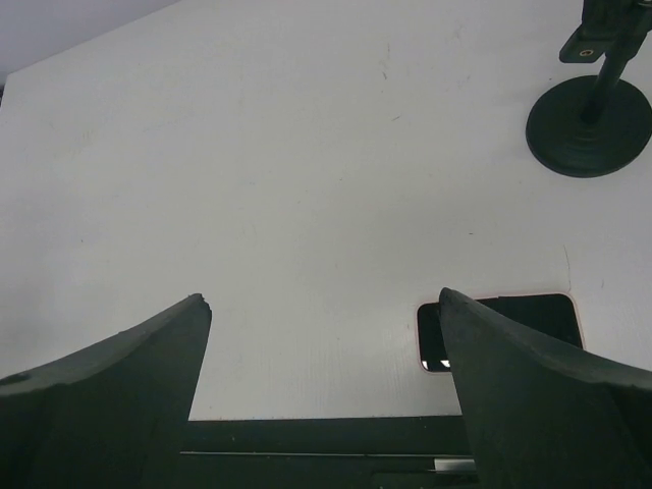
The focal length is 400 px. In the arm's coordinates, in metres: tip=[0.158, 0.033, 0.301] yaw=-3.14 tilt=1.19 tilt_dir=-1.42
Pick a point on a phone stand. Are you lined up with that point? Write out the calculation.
Phone stand: at (590, 124)
Spot straight below the gripper: (421, 338)
Error right in the image ≈ 0.182 m
Error up in the image ≈ 0.206 m
Image right, in the arm's axes = (cos(yaw), sin(yaw)) = (cos(-3.14), sin(-3.14)) = (-1.000, -0.002)
Image up, in the arm's axes = (-sin(yaw), cos(yaw)) = (0.002, -1.000)
Move = error right * image right + error up * image up = 0.182 * (-1.000, -0.002) + 0.206 * (0.002, -1.000) = (-0.182, -0.206) m
New position = tip + move = (0.158, 0.033) + (-0.182, -0.206) = (-0.024, -0.173) m
Length of the move = sqrt((-0.182)^2 + (-0.206)^2) = 0.275 m
Lined up (within 0.02 m)? 0.275 >= 0.02, so no
